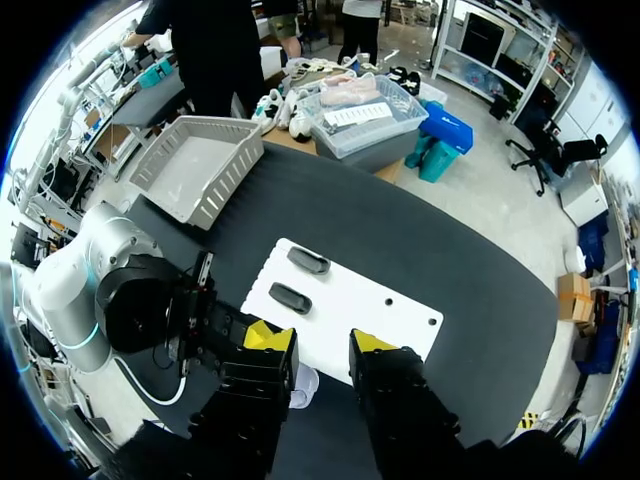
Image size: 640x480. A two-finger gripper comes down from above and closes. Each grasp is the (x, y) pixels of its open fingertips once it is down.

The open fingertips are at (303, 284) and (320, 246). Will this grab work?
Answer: Yes

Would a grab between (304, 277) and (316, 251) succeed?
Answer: Yes

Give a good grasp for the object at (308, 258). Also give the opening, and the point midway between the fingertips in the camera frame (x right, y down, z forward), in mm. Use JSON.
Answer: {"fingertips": [[303, 277], [316, 250]], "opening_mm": 47, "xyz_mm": [-22, 19, 320]}

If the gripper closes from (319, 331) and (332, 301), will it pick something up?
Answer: No

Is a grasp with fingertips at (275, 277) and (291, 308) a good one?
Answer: No

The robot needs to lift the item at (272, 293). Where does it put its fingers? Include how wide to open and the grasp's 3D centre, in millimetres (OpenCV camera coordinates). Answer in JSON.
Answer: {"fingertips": [[285, 313], [300, 285]], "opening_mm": 48, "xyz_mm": [-47, 72, 306]}

